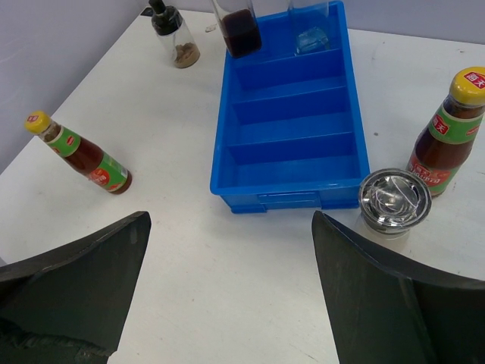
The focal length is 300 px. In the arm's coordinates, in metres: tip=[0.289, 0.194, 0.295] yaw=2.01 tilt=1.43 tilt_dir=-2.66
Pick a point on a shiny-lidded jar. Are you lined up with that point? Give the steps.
Shiny-lidded jar: at (395, 197)
Going straight down, the gripper lands at: (298, 305)
Gap right in the image ≈ 0.111 m
Gap up in the image ≈ 0.070 m
Image right, in the arm's axes = (cos(yaw), sin(yaw)) = (cos(2.01), sin(2.01)) = (-0.425, 0.905)
Image up, in the arm's axes = (-sin(yaw), cos(yaw)) = (-0.905, -0.425)
Move = gap right × image right + gap up × image up = 0.111 × (-0.425, 0.905) + 0.070 × (-0.905, -0.425) = (-0.111, 0.071) m
Target = tip + move = (0.289, 0.194) + (-0.111, 0.071) = (0.178, 0.265) m
Length of the move = √((-0.111)² + 0.071²) = 0.132 m
Lined up (within 0.02 m)? 0.132 ≥ 0.02, so no
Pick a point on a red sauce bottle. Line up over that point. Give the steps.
Red sauce bottle: at (88, 159)
Going straight down, the gripper lands at: (298, 305)
Gap right in the image ≈ -0.296 m
Gap up in the image ≈ 0.205 m
Image right, in the arm's axes = (cos(yaw), sin(yaw)) = (cos(2.01), sin(2.01)) = (-0.425, 0.905)
Image up, in the arm's axes = (-sin(yaw), cos(yaw)) = (-0.905, -0.425)
Move = gap right × image right + gap up × image up = -0.296 × (-0.425, 0.905) + 0.205 × (-0.905, -0.425) = (-0.060, -0.355) m
Target = tip + move = (0.289, 0.194) + (-0.060, -0.355) = (0.229, -0.161) m
Length of the move = √((-0.060)² + (-0.355)²) = 0.360 m
Lined up already (within 0.02 m)? 0.360 ≥ 0.02, so no
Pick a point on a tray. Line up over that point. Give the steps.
Tray: at (290, 151)
Going straight down, the gripper lands at: (298, 305)
Gap right in the image ≈ 0.011 m (measured parallel to the ground, though from here the point appears left of the landing spot)
Gap up in the image ≈ 0.211 m
Image right, in the arm's axes = (cos(yaw), sin(yaw)) = (cos(2.01), sin(2.01)) = (-0.425, 0.905)
Image up, in the arm's axes = (-sin(yaw), cos(yaw)) = (-0.905, -0.425)
Move = gap right × image right + gap up × image up = 0.011 × (-0.425, 0.905) + 0.211 × (-0.905, -0.425) = (-0.196, -0.080) m
Target = tip + move = (0.289, 0.194) + (-0.196, -0.080) = (0.093, 0.114) m
Length of the move = √((-0.196)² + (-0.080)²) = 0.212 m
Lined up already (within 0.02 m)? 0.212 ≥ 0.02, so no
